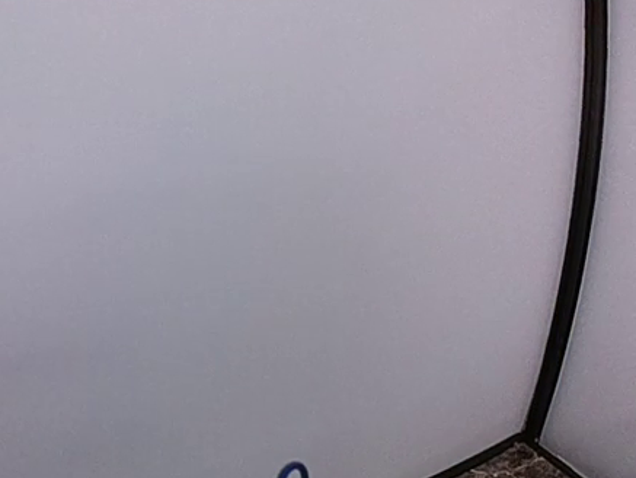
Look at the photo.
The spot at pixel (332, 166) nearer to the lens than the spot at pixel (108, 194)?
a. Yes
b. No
b
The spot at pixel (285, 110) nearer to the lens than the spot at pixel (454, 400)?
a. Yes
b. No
a
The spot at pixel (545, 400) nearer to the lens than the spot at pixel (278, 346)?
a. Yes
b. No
b
